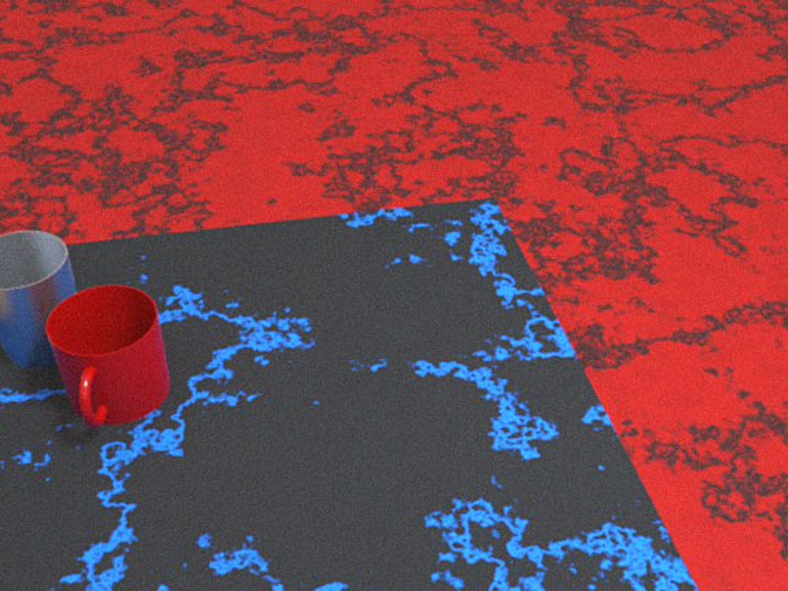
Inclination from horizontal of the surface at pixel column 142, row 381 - 89°
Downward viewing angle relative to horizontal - 40°
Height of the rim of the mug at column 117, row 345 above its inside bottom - 9.0 cm
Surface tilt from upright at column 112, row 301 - 1°
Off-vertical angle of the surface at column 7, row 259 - 3°
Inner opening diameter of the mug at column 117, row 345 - 9.8 cm
